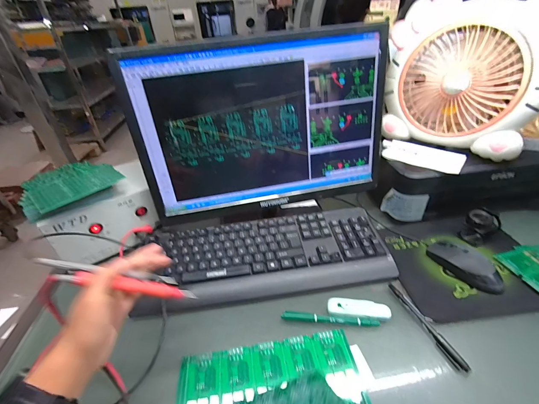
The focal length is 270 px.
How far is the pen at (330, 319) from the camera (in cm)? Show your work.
Edges: (281, 315), (380, 324)
True size across the view ~ 14.5 cm
Size in the image = sqrt((380 - 281)**2 + (324 - 315)**2) = 99 px
Distance from the camera = focal length * true size / size in the image = 270 * 14.5 / 99 = 39.5 cm
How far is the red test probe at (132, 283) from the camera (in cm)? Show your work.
Edges: (53, 275), (195, 297)
True size across the view ~ 16.3 cm
Size in the image = sqrt((195 - 53)**2 + (297 - 275)**2) = 144 px
Distance from the camera = focal length * true size / size in the image = 270 * 16.3 / 144 = 30.6 cm
